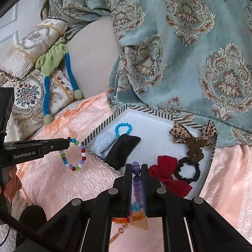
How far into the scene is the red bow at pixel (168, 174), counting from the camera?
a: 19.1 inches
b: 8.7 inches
b
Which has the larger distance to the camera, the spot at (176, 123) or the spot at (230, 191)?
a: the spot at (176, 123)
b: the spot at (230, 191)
a
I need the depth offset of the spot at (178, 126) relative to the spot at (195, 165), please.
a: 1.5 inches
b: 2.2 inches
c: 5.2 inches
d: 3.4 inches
b
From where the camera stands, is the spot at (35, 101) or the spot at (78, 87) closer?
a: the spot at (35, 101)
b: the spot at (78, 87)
a
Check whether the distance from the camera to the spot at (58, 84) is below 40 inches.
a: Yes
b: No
a
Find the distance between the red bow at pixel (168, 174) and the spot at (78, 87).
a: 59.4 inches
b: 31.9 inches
b
